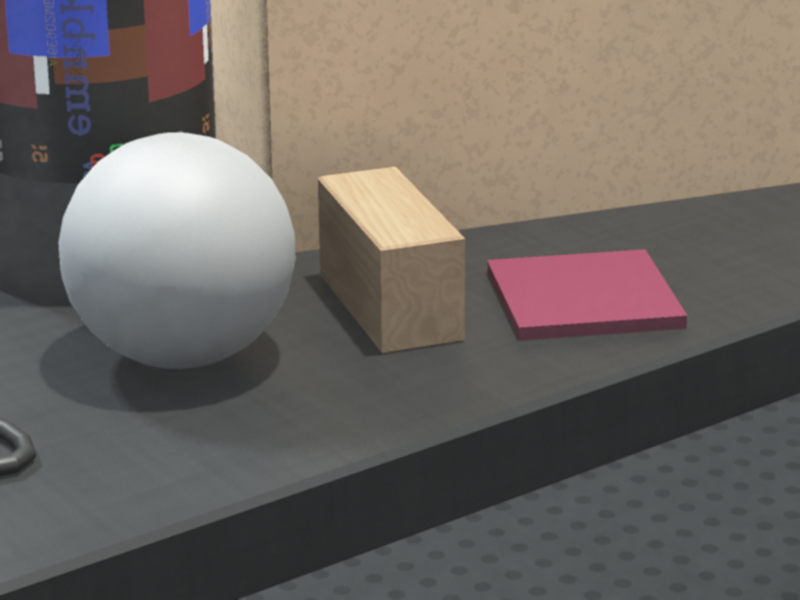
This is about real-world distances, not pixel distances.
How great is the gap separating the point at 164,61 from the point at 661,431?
0.596 feet

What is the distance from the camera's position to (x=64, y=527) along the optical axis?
59.6 cm

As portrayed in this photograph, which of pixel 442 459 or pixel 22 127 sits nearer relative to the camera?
pixel 442 459

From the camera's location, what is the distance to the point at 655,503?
2.000 meters

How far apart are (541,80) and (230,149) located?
13.8 cm

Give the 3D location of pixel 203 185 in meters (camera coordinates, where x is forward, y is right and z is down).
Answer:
(0.645, -0.054, -0.031)

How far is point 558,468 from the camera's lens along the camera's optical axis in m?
0.671

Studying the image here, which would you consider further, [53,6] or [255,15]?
[255,15]

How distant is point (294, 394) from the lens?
0.663 metres

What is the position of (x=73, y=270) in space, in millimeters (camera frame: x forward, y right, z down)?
(654, -90, -8)

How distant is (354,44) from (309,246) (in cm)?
6.8

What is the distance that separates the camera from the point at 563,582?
1884 mm

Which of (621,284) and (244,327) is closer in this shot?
(244,327)

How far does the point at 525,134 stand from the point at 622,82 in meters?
0.036

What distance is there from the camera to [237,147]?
2.564 feet

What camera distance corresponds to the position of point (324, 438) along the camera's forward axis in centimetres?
63.9

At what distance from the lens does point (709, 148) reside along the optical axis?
791 millimetres
